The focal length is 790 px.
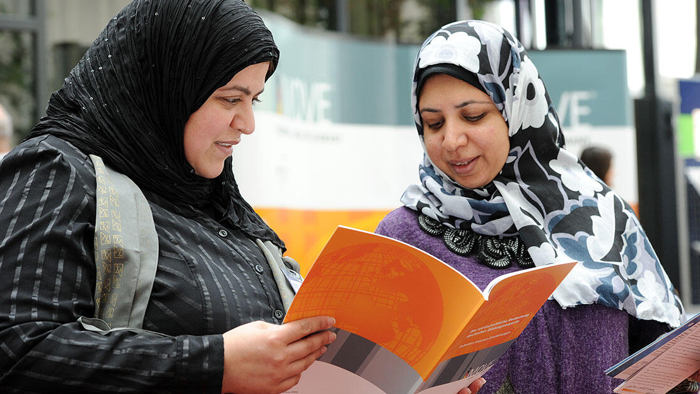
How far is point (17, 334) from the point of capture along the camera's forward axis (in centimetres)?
108

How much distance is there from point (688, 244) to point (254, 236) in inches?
250

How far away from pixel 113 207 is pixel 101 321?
18 cm

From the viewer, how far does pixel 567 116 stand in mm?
5395

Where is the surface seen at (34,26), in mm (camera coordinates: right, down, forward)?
(-1877, -1017, 4723)

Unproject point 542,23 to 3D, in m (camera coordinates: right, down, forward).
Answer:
(1.82, -1.65, 7.52)

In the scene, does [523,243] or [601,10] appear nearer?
[523,243]

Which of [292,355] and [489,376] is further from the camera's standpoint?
[489,376]

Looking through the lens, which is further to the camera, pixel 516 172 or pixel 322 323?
pixel 516 172

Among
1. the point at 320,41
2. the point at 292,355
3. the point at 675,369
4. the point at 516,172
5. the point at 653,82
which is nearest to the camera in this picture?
the point at 292,355

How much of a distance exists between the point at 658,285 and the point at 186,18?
1.31 m

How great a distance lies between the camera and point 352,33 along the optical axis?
587 cm

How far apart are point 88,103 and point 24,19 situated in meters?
3.77

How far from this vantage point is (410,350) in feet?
4.21

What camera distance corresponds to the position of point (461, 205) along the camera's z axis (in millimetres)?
1923

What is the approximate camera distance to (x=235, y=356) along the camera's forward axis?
1.16 m

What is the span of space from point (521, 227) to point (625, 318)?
13.1 inches

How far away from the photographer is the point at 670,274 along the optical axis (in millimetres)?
6962

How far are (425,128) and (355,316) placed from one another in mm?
851

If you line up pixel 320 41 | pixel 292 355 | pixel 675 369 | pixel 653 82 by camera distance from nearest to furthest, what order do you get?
pixel 292 355
pixel 675 369
pixel 320 41
pixel 653 82

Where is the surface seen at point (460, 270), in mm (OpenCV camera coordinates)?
(259, 174, 1865)

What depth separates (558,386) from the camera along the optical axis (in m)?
1.84

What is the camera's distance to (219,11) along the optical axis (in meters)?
1.38
